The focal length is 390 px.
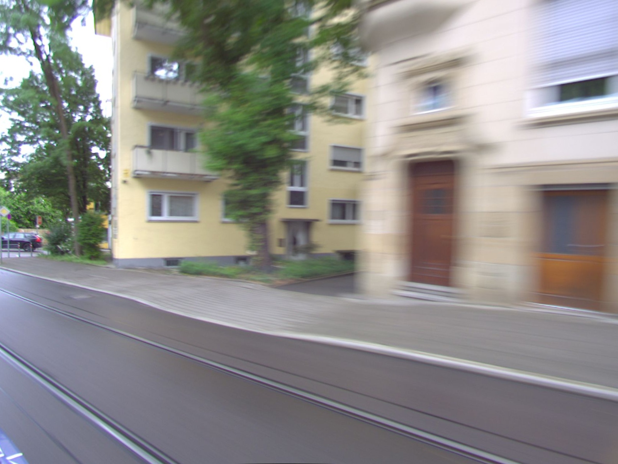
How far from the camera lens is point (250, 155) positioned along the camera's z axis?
36.5 feet

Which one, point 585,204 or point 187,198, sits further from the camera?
point 187,198

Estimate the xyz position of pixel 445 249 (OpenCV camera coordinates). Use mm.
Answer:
(2849, 366, 8223)

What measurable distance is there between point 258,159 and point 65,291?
6.99 meters

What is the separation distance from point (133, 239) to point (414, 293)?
12917mm

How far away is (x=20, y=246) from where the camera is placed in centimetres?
3252

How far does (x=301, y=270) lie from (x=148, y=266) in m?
8.19

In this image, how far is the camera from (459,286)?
801 centimetres

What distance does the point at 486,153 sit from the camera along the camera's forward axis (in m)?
7.17

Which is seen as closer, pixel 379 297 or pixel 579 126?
pixel 579 126

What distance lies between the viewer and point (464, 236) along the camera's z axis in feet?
26.0

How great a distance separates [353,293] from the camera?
10277 mm

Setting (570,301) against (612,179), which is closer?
(612,179)

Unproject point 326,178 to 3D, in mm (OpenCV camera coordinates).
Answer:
(941, -2852, 21199)

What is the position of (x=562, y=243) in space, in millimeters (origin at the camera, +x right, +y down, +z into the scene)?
(4359, 190, 6903)

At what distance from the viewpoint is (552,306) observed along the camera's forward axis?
6.97 m

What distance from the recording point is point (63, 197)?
85.0ft

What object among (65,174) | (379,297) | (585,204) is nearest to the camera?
(585,204)

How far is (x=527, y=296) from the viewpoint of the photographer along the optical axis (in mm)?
6912

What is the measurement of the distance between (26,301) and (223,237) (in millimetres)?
9763

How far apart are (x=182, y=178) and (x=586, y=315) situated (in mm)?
14386

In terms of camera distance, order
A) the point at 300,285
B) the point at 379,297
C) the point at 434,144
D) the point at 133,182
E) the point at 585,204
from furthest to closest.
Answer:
the point at 133,182 > the point at 300,285 > the point at 379,297 > the point at 434,144 > the point at 585,204

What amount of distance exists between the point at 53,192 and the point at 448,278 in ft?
81.4
